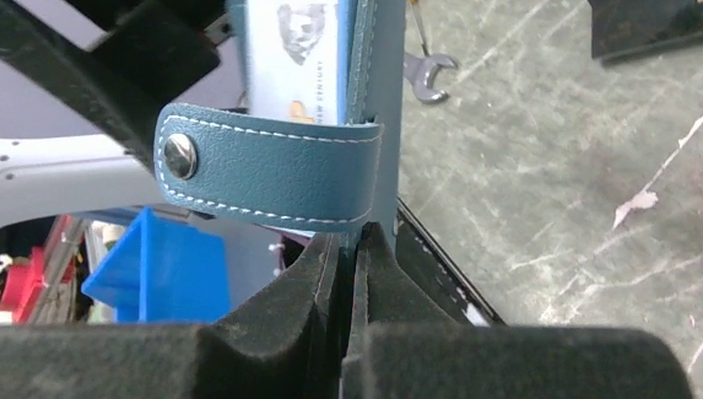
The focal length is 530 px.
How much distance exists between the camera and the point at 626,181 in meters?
0.342

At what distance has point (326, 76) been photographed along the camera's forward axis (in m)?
0.190

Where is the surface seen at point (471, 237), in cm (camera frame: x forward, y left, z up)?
(42.6, -9.7, -3.0)

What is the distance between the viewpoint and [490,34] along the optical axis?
1.504ft

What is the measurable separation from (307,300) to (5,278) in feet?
4.747

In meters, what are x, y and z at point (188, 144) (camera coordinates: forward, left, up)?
(0.109, 0.033, 0.011)

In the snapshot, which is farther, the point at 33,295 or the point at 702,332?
the point at 33,295

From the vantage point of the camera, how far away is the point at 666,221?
31.8cm

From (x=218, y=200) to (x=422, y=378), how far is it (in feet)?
0.275

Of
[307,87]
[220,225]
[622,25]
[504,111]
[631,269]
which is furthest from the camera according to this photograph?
[220,225]

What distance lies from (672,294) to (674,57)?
153 millimetres

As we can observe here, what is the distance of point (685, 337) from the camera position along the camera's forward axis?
29.9cm

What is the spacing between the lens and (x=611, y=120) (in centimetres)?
35.8

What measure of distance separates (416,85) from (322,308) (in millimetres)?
439

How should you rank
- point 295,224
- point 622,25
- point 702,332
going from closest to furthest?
point 295,224 < point 702,332 < point 622,25

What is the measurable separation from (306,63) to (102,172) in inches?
11.55

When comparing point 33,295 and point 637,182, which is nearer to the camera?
point 637,182

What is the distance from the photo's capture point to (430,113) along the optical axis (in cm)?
49.3

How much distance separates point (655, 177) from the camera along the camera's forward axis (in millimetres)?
328

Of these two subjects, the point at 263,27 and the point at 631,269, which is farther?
the point at 631,269

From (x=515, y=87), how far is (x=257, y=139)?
365mm

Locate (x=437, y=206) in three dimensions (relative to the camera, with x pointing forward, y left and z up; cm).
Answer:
(46.1, -7.5, -0.6)

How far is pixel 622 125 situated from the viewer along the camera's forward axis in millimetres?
352
